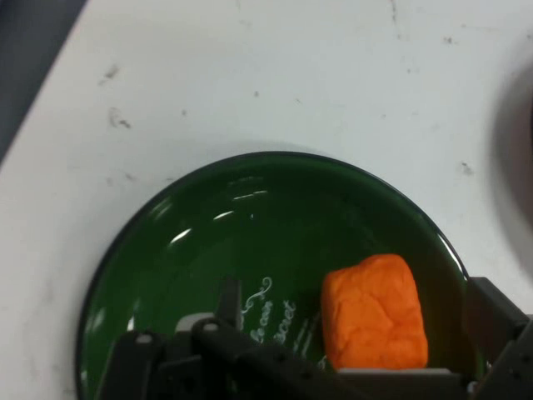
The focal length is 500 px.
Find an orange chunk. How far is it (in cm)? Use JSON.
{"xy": [372, 324], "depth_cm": 25.8}
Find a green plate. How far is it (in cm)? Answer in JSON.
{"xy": [271, 220], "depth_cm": 32.3}
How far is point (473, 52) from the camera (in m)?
0.376
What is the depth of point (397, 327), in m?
0.256
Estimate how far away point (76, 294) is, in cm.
31.2
